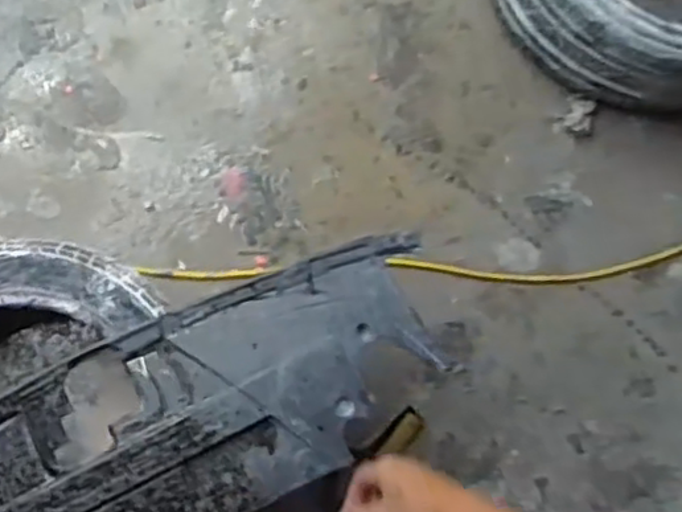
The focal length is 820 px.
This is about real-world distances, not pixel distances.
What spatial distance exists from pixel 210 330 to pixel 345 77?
599 millimetres

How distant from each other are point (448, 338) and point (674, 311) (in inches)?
16.16

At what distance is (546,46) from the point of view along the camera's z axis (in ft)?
4.922

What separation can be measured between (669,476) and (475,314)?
434 mm

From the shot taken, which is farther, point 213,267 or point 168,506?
point 213,267

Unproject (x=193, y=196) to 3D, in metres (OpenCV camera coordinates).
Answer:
(-0.276, -0.111, 1.488)

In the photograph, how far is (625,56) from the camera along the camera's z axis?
1.403 m

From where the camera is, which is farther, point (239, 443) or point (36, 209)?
point (36, 209)

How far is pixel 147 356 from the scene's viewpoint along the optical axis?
1232 mm

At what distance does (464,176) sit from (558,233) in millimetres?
205

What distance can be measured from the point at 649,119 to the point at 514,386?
53.8cm

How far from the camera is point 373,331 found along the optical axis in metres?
1.270

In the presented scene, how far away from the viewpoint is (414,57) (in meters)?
1.600

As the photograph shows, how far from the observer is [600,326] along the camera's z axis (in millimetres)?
1573

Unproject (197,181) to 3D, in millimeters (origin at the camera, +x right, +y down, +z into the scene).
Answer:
(-270, -138, 1496)

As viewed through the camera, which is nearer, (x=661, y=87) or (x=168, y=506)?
(x=168, y=506)

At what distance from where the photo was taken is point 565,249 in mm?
1607

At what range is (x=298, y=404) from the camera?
4.023 feet

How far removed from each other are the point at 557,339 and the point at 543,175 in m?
0.302

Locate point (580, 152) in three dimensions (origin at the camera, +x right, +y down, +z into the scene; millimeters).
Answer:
(429, -193, 1595)

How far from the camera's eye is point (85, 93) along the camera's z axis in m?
1.488
